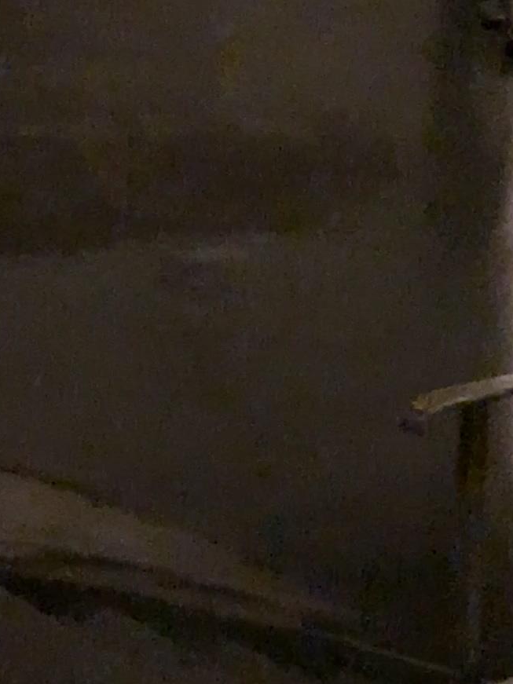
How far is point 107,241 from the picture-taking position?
340 cm

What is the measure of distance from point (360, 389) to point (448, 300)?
367 millimetres

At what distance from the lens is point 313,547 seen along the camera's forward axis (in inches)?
151

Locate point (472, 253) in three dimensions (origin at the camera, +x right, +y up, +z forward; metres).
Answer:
(0.62, 0.26, 3.60)

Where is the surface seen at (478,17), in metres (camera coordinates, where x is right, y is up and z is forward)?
(0.61, 0.88, 3.36)

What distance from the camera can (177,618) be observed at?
10.6ft

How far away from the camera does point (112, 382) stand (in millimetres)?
3539

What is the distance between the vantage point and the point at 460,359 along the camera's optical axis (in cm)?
371

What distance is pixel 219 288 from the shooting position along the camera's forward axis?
3.51 metres

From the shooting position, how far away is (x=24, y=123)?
3246 mm

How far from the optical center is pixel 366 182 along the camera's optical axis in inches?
137

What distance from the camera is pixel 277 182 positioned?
3.44m

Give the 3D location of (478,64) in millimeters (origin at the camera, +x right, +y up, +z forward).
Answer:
(612, 764, 3410)
